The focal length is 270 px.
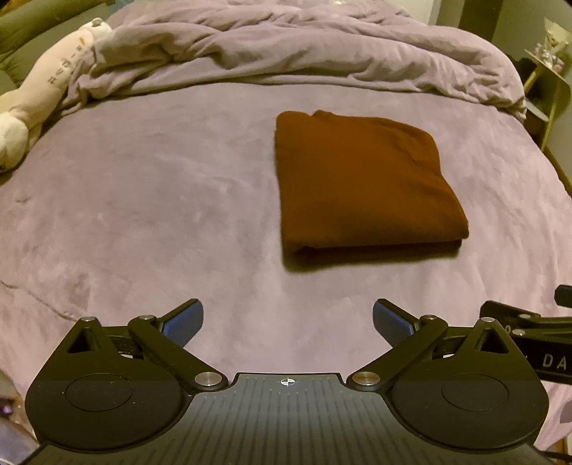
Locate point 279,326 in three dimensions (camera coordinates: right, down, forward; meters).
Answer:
(-0.006, 0.091, 0.256)

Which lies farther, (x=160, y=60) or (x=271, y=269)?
(x=160, y=60)

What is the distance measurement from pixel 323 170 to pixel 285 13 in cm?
70.7

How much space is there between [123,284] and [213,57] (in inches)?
21.63

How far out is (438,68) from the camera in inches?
19.96

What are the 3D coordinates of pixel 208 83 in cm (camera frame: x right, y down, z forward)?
(-18.4, -35.9, 54.0)

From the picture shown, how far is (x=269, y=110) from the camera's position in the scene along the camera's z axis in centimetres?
47.0

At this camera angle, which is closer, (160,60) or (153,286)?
(153,286)

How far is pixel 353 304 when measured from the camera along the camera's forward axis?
0.267m

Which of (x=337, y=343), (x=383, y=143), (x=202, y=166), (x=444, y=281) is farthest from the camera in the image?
(x=202, y=166)

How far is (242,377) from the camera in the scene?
6.2cm

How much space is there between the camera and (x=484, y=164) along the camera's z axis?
395 mm

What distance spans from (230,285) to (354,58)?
0.556m

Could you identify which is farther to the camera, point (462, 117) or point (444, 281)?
point (462, 117)

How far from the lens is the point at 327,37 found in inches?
19.47

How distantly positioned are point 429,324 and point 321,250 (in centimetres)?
21.8

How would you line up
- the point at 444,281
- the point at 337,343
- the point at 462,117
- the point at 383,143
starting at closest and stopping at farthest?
1. the point at 337,343
2. the point at 444,281
3. the point at 383,143
4. the point at 462,117

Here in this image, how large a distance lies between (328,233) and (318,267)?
0.148ft

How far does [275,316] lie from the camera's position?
0.262 m

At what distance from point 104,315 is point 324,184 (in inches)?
11.67

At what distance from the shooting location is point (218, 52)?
1.672 feet

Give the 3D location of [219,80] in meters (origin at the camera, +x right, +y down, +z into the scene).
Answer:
(-0.156, -0.366, 0.540)

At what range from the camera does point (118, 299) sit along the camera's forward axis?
261mm
